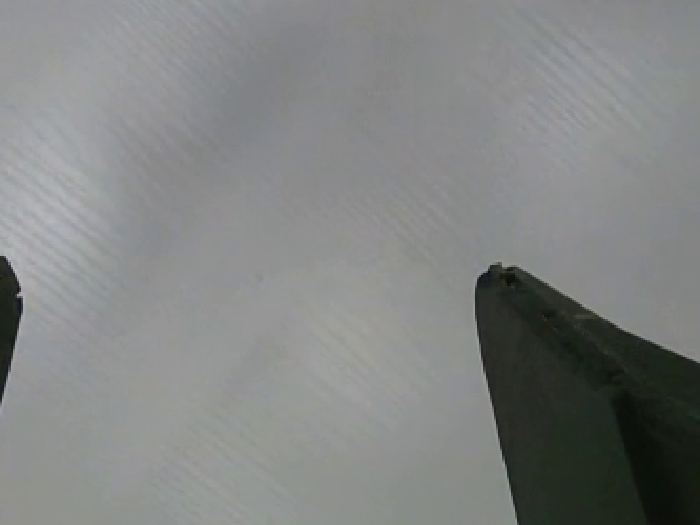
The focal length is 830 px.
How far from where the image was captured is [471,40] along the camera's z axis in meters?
0.30

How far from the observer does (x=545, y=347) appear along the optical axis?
0.12 meters

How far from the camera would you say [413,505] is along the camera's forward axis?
33.6 cm

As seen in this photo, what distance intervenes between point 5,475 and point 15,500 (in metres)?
0.01

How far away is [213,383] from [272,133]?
3.79 inches

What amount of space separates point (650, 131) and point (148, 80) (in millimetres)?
191

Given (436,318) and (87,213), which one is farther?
(436,318)

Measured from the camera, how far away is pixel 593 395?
10.0 cm

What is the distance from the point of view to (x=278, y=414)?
1.046 feet

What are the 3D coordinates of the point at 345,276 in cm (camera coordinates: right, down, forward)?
(-0.2, 0.5, 31.2)

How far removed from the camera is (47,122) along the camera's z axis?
0.28 meters

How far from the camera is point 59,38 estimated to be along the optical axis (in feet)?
0.90

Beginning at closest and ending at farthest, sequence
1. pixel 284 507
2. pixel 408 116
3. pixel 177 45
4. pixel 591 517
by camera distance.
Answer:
pixel 591 517, pixel 177 45, pixel 408 116, pixel 284 507

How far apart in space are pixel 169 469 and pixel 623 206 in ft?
0.66

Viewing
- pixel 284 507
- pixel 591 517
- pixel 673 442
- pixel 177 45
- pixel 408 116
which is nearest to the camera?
pixel 673 442

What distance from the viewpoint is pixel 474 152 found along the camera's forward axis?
31.1 centimetres

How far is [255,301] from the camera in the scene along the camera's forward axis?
308 millimetres

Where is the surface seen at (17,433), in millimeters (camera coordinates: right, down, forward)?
(-123, 64, 303)

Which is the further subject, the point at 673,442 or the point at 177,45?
the point at 177,45

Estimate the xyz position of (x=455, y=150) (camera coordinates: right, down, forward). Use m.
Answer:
(0.039, -0.042, 0.309)

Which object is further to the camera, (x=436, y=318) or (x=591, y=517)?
(x=436, y=318)

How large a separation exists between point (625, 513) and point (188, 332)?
0.757ft

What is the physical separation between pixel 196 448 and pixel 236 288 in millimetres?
63
